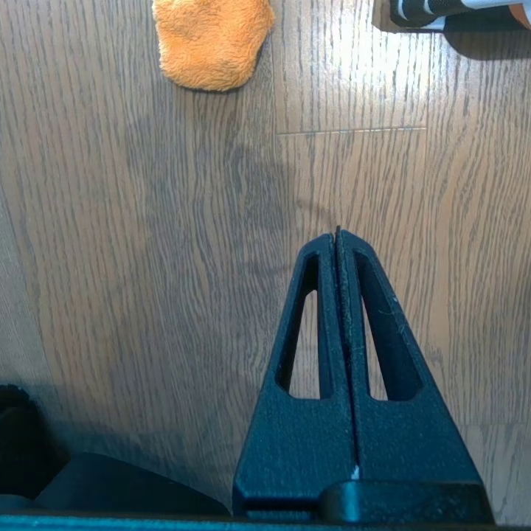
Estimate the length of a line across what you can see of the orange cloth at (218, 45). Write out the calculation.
Actual span: about 7.9 cm
Opposite edges: (159, 45), (260, 45)
Apparent span = 260 - 159 = 101 px
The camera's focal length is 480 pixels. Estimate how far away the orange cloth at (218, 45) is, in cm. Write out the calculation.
Distance from the camera = focal length * actual span / apparent span = 480 * 7.9 / 101 = 37.5 cm
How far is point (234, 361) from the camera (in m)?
0.486
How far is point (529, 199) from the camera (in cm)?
42.9
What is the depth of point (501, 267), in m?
0.452
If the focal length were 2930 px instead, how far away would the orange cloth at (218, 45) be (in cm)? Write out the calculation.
Distance from the camera = focal length * actual span / apparent span = 2930 * 7.9 / 101 = 229.2 cm
